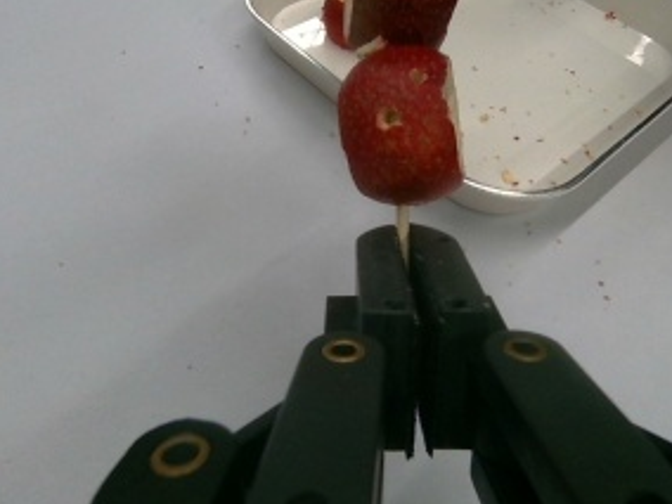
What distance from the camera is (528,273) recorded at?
154 mm

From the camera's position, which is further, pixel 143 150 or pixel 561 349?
pixel 143 150

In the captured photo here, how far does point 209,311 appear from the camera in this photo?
0.14m

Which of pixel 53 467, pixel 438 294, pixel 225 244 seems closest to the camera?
pixel 438 294

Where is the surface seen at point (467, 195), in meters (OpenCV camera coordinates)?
(0.040, -0.017, 0.154)

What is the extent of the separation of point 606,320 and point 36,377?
0.509 ft

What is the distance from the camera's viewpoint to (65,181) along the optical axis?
0.542ft

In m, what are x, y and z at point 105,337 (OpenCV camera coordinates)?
(-0.061, 0.023, 0.138)

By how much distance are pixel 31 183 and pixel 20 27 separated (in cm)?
8.7

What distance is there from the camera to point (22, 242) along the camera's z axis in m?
0.15

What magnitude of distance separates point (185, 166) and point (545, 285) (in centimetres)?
12.0

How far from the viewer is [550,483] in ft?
0.17

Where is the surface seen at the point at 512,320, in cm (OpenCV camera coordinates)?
(5.0, 1.9, 14.5)

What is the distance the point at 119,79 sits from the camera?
0.19 meters

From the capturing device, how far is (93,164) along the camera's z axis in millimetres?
169

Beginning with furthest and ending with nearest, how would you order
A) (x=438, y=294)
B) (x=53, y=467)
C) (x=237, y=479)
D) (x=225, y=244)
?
(x=225, y=244)
(x=53, y=467)
(x=438, y=294)
(x=237, y=479)

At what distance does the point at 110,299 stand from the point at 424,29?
0.362ft

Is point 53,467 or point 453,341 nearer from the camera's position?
point 453,341

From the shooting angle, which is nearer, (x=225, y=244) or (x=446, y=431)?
(x=446, y=431)

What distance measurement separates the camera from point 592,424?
5.5 cm

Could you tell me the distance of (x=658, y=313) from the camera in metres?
0.15

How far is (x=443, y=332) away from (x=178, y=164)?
12.5 centimetres

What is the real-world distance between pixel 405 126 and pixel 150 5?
19.0 cm
